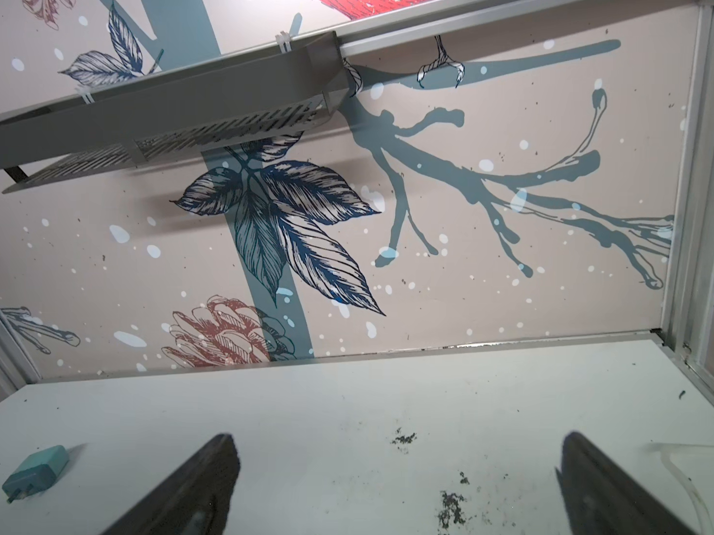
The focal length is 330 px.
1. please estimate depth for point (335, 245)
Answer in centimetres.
around 52.6 centimetres
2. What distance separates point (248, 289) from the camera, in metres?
around 0.595 metres
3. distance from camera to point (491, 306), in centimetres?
around 49.2 centimetres
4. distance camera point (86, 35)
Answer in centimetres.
around 49.8 centimetres
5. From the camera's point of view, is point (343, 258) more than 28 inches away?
no
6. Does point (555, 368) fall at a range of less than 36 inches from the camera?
yes
